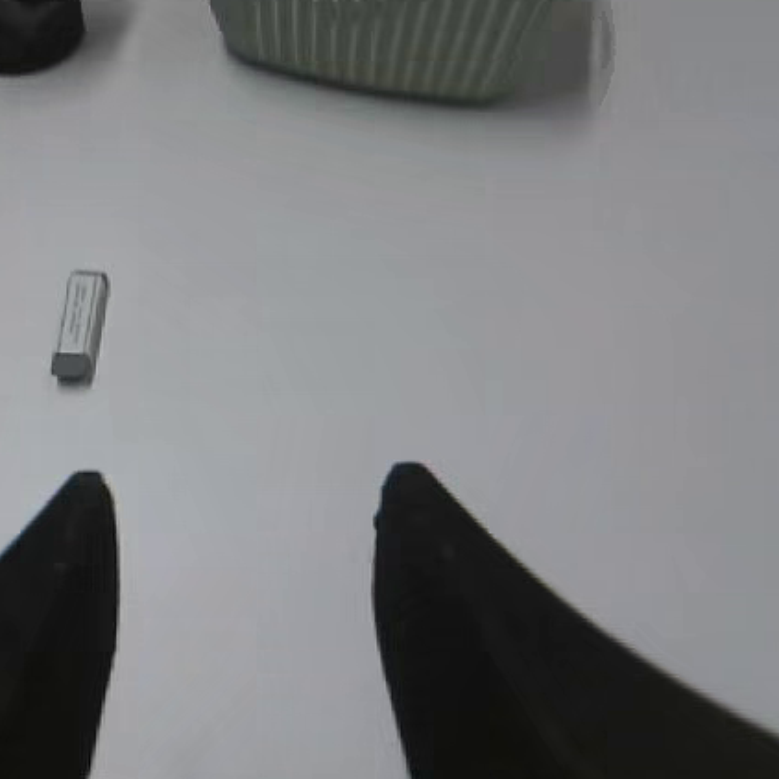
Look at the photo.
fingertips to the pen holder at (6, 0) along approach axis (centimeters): 40.3
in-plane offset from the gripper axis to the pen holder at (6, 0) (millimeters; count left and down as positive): +117, -44
